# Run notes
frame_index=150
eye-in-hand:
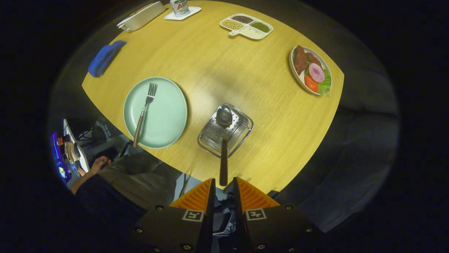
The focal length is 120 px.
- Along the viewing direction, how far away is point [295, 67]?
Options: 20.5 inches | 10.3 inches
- 10.3 inches
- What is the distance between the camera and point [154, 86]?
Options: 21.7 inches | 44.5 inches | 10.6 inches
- 10.6 inches
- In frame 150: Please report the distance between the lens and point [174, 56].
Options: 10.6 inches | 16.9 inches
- 10.6 inches
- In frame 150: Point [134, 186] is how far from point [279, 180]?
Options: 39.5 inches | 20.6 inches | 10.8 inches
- 20.6 inches
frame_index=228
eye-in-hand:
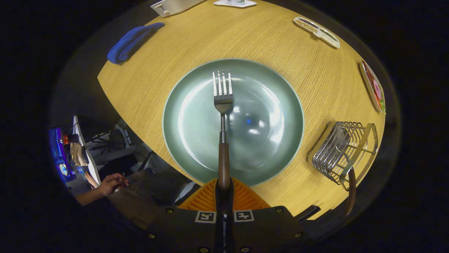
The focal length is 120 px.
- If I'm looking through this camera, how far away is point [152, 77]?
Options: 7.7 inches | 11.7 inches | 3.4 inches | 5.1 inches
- 7.7 inches
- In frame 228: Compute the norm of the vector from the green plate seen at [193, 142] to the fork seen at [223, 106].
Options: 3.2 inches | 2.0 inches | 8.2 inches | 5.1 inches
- 3.2 inches
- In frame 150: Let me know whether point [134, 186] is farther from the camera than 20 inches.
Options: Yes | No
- No
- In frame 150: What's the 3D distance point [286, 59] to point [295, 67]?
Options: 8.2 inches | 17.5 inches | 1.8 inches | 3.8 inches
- 1.8 inches
